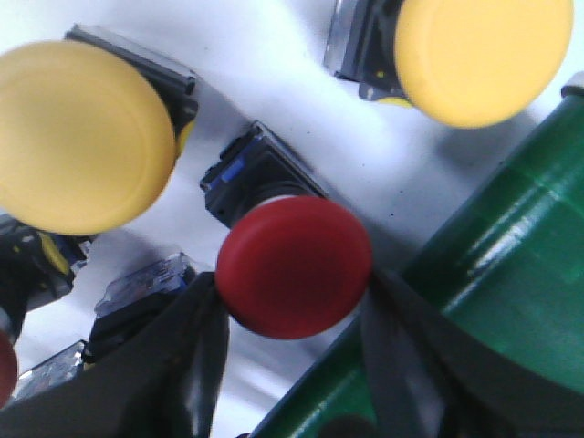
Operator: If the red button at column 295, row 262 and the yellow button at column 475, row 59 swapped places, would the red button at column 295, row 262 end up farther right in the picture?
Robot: Yes.
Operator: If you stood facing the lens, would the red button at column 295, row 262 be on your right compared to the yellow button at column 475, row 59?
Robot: Yes.
